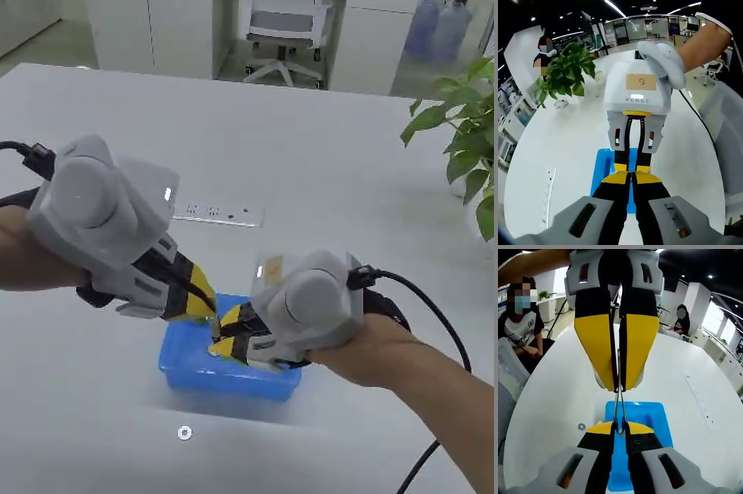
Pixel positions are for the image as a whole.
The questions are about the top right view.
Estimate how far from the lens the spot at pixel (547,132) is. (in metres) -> 0.52 m
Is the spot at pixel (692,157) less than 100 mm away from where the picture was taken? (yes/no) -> no
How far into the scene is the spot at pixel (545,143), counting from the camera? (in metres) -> 0.46 m
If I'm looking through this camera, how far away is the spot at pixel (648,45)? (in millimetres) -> 80 mm
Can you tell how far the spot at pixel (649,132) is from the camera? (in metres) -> 0.15 m
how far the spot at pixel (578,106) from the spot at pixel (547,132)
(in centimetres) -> 24 cm
